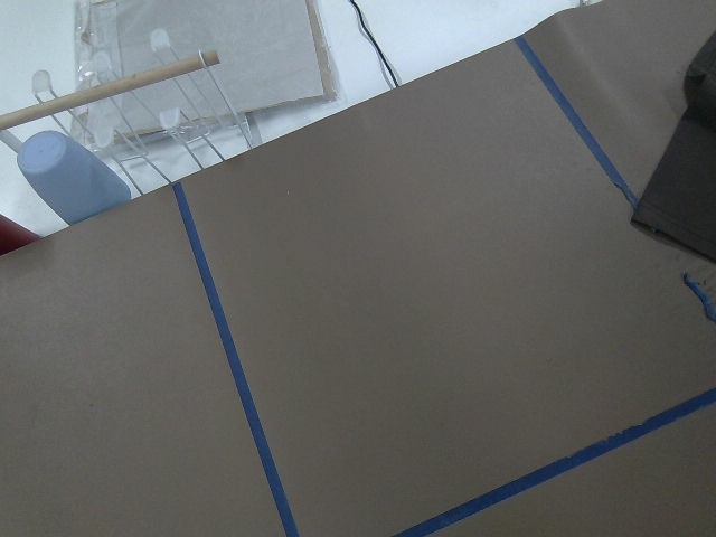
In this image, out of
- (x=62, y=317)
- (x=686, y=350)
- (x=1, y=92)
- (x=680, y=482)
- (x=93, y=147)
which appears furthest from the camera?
(x=1, y=92)

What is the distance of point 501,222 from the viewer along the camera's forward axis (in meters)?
0.501

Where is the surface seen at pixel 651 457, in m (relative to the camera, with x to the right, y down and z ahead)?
(0.237, 0.150, 0.420)

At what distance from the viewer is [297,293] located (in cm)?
50.0

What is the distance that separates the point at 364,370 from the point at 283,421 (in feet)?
0.276

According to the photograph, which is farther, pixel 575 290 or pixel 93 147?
pixel 93 147

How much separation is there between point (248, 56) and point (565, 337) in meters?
0.539

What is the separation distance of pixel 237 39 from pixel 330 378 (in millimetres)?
501

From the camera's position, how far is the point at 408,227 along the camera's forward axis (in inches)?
20.06

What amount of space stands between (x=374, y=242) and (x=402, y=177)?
0.075m

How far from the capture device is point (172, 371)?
19.19 inches

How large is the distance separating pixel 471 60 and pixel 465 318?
28.6 cm

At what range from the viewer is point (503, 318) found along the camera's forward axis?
1.542 ft

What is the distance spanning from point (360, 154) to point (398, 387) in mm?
240

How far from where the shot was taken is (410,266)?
49.6 cm

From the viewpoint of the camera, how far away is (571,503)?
1.363ft

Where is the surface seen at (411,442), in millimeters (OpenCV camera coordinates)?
(45, 146, 444)

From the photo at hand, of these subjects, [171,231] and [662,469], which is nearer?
[662,469]

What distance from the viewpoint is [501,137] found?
0.530m

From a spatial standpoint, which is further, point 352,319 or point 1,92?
point 1,92

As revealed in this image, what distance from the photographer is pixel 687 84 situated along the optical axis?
0.527 meters

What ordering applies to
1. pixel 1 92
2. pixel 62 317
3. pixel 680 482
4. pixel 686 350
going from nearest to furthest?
pixel 680 482, pixel 686 350, pixel 62 317, pixel 1 92

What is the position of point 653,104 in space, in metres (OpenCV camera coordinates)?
(0.298, -0.168, 0.523)
